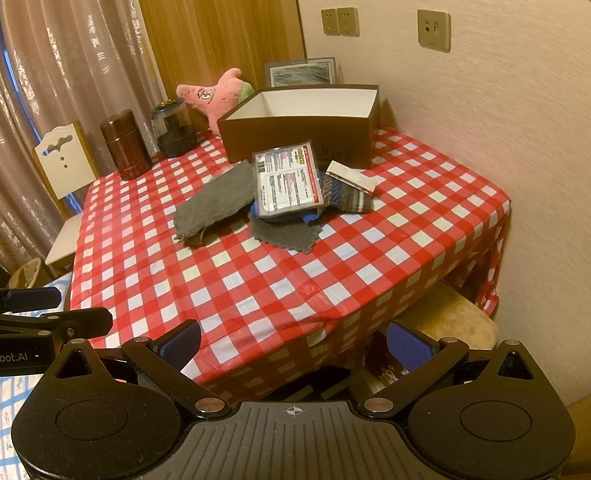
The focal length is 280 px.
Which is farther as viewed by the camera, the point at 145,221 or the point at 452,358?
the point at 145,221

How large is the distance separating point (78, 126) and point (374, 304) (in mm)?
1592

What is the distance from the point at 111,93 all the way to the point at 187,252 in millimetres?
1426

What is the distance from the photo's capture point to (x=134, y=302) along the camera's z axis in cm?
40.7

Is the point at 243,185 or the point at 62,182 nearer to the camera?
the point at 243,185

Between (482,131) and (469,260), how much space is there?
27.5 centimetres

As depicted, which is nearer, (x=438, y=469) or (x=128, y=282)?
(x=438, y=469)

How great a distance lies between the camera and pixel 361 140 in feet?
1.73

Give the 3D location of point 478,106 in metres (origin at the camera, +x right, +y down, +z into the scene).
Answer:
(0.360, -0.268, 0.440)

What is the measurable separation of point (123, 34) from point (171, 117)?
41.61 inches

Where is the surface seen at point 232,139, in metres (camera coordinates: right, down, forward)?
(-0.143, -0.231, 0.622)

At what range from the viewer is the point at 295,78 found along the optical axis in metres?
0.78

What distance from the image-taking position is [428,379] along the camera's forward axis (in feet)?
0.21

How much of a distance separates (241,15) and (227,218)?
2.294 feet

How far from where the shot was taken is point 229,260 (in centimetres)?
44.9

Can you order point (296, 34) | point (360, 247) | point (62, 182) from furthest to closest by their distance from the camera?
point (62, 182), point (296, 34), point (360, 247)

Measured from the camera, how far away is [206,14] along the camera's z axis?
0.65 m

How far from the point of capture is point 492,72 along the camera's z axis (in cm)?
36.9

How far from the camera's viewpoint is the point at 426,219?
17.39 inches

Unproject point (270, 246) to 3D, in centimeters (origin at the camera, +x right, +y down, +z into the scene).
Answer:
(-3.9, 1.1, 45.4)

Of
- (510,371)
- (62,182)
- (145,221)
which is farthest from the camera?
(62,182)

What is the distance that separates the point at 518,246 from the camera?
48.3cm

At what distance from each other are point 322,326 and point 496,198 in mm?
414
